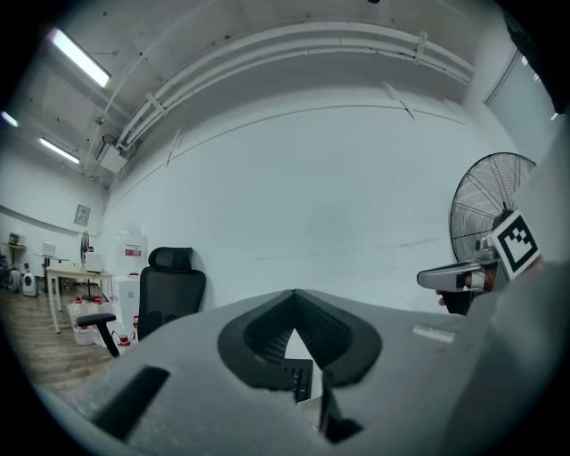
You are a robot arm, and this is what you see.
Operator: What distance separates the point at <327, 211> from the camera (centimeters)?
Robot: Estimated at 66.2cm.
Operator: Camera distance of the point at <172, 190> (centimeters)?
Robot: I'd say 100.5cm.
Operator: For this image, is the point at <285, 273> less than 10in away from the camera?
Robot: No
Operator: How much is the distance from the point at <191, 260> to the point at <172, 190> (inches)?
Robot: It comes to 29.5in.
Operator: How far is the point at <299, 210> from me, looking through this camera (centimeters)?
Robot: Roughly 69.4cm from the viewpoint.
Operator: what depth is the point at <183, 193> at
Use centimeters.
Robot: 94.7cm, roughly.
